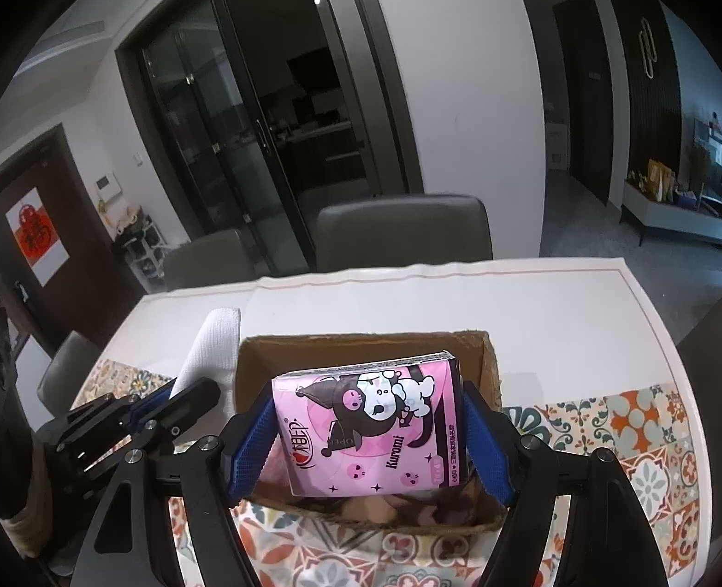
Q1. What's the camera depth reading for the pink Kuromi tissue pack located at (373, 425)?
A1. 94 mm.

Q2. Find out if the spot at (611, 318) is farther than 800 mm from the camera
A2. Nope.

Q3. the depth at the spot at (423, 298)?
A3. 470 mm.

Q4. How far off is the spot at (461, 166) from whoever took this picture?
A4. 1114 mm.

Q5. Under 900 mm from the camera, the spot at (284, 204)?
A5. Nope.

Q6. From this vantage point, how far off is the spot at (260, 162)?
A6. 1419 mm.

Q7. I want the depth gap: how far behind the spot at (461, 544) is the spot at (324, 144)?
A7. 2777 mm.

